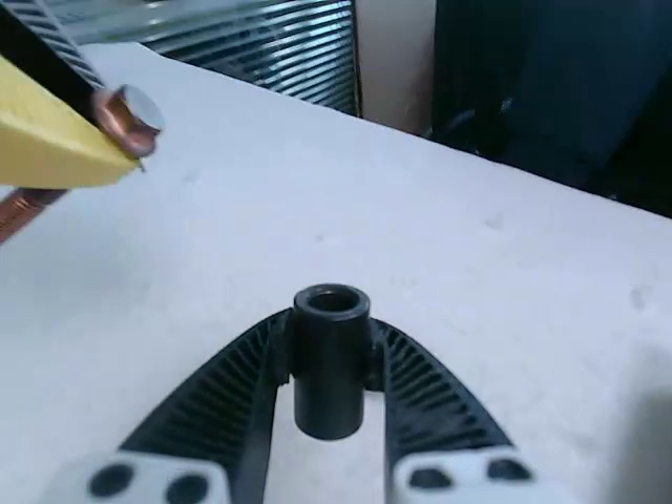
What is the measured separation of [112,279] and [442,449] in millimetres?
304

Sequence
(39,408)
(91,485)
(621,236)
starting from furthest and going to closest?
(621,236), (39,408), (91,485)

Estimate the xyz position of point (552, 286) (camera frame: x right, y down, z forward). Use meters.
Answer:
(0.141, 0.023, 0.325)

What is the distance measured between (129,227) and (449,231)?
10.06 inches

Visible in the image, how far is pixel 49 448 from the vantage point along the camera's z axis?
0.746 feet

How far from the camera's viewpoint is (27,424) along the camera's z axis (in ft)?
0.776

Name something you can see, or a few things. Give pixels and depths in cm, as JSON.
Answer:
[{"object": "black sleeve", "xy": [331, 362], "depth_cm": 11.6}]

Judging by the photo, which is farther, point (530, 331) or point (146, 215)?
point (146, 215)

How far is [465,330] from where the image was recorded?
29.3 centimetres

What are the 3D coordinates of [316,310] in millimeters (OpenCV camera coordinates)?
(-7, 14, 115)

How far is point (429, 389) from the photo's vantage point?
0.098 metres

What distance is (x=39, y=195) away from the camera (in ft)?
0.463

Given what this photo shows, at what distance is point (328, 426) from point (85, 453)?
164mm

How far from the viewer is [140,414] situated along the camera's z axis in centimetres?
24.3

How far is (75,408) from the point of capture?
0.246 m

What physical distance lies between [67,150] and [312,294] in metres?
0.072

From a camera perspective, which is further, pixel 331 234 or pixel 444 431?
pixel 331 234

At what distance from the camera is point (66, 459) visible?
223mm
